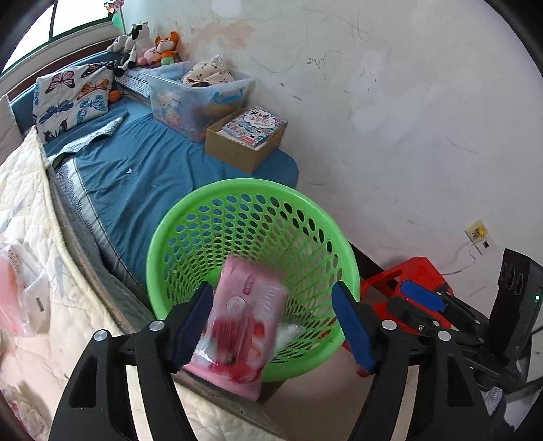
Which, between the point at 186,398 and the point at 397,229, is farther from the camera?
the point at 397,229

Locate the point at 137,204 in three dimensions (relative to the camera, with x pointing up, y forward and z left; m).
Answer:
(0.081, 0.547, 0.411)

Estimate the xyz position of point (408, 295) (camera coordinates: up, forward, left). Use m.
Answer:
(-0.072, 0.189, -0.153)

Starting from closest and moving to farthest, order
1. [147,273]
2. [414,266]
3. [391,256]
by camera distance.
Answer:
[147,273] < [414,266] < [391,256]

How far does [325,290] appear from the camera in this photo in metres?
0.315

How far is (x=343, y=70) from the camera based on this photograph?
0.522m

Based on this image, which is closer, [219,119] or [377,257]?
[219,119]

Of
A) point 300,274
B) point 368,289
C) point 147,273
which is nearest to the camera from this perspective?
point 147,273

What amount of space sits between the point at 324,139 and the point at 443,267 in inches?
31.04

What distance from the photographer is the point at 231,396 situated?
0.158 m

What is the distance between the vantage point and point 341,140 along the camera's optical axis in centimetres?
70.4

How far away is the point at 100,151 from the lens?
601 millimetres

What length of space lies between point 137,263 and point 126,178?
0.323 m

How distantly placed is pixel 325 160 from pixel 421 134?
404mm

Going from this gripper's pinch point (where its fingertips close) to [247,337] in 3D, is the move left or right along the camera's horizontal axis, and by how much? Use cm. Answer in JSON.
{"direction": "left", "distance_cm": 1.9}

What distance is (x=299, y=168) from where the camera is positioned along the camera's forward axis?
89.1cm

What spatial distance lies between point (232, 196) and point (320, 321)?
234 mm

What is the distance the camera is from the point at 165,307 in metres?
0.185

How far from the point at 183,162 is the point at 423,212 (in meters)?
0.923

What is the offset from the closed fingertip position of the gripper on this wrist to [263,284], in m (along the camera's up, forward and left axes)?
(-0.015, 0.057, 0.007)

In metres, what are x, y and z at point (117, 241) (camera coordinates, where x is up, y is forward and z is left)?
(-0.029, 0.474, 0.433)

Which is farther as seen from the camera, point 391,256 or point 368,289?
point 368,289

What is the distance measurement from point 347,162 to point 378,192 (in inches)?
6.75

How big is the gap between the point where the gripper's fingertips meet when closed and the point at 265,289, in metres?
0.058

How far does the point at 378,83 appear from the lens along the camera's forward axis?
48.8cm

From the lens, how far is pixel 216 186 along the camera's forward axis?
291 millimetres

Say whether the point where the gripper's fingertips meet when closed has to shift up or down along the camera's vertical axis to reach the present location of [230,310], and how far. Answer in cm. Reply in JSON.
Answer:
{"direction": "down", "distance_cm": 3.5}
